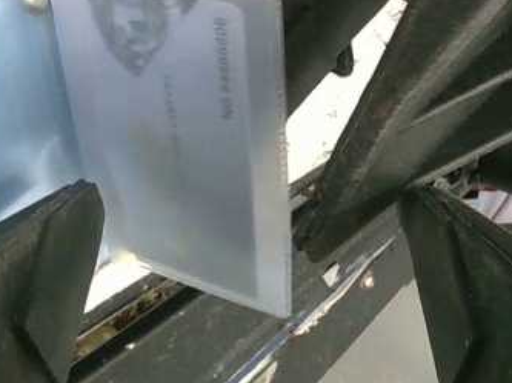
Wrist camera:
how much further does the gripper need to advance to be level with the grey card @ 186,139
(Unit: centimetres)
0.8 centimetres
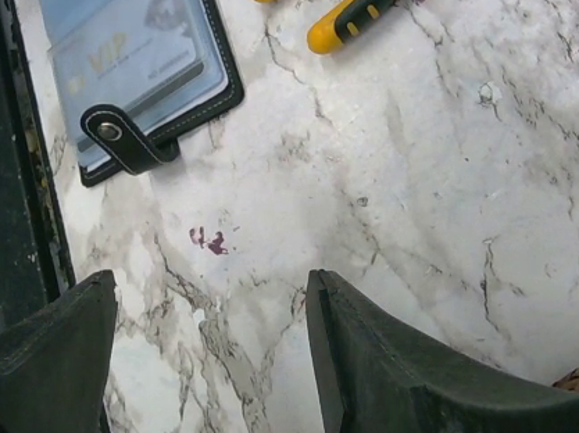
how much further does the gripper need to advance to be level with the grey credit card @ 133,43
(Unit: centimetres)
14.5 centimetres
